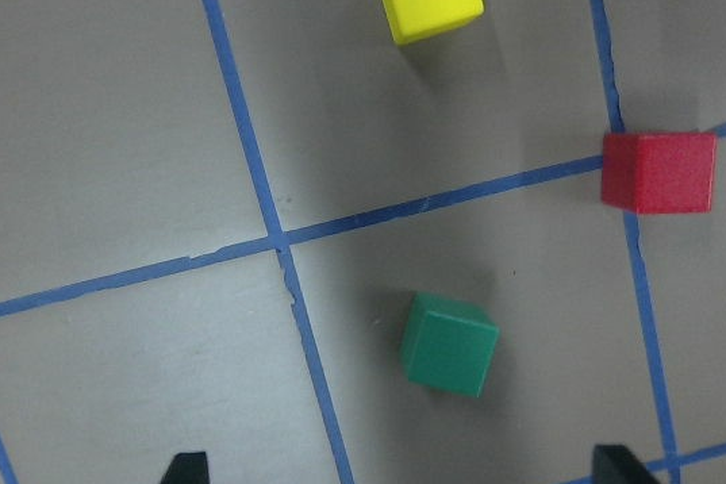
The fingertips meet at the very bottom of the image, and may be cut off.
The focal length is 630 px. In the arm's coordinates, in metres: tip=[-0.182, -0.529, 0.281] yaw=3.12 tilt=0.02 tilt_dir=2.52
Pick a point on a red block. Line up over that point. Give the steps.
Red block: pixel (655, 173)
Going straight down, the gripper lands at: (360, 270)
Error right in the picture ~ 0.178 m
Error up in the picture ~ 0.064 m
Picture right, in the arm's axes = (cos(yaw), sin(yaw)) = (cos(3.12), sin(3.12)) = (-1.000, 0.022)
Picture up, in the arm's axes = (-sin(yaw), cos(yaw)) = (-0.022, -1.000)
Move = error right * picture right + error up * picture up = 0.178 * (-1.000, 0.022) + 0.064 * (-0.022, -1.000) = (-0.179, -0.060) m
Goal = tip + move = (-0.182, -0.529) + (-0.179, -0.060) = (-0.361, -0.589) m
Distance to move = sqrt((-0.179)**2 + (-0.060)**2) = 0.189 m
Lined up before moving (within 0.02 m)? 0.189 >= 0.02, so no
